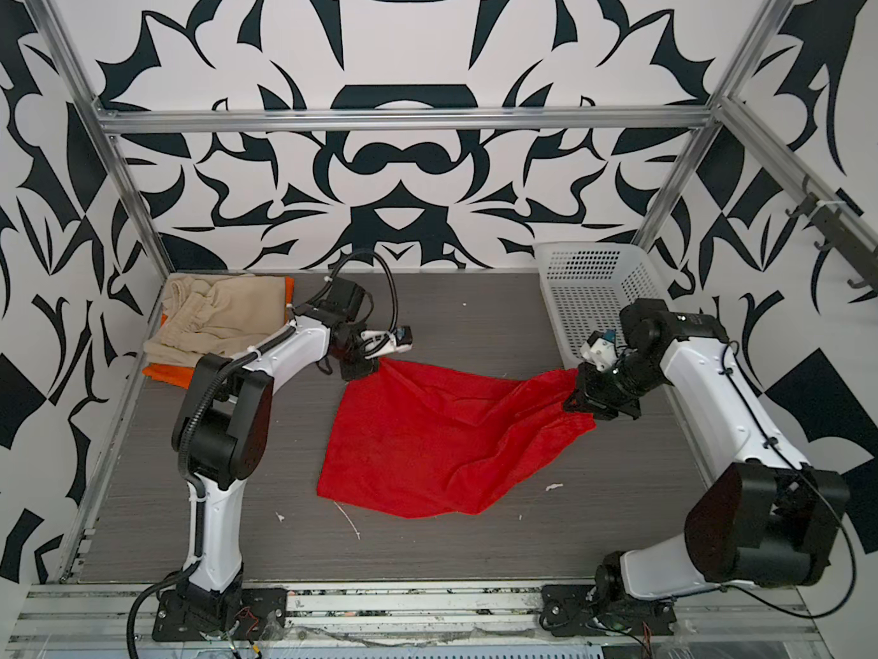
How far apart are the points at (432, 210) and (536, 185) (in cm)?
24.0
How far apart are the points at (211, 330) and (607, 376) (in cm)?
77.5
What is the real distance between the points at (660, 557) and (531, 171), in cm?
79.9
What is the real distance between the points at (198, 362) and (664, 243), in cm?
109.5
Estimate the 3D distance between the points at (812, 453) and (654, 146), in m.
0.78
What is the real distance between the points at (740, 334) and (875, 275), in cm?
29.6
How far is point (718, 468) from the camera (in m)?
0.48
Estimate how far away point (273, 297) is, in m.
1.13
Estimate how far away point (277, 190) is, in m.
1.10
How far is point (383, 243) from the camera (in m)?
1.23
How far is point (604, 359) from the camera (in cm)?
78.8
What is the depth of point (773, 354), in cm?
75.3
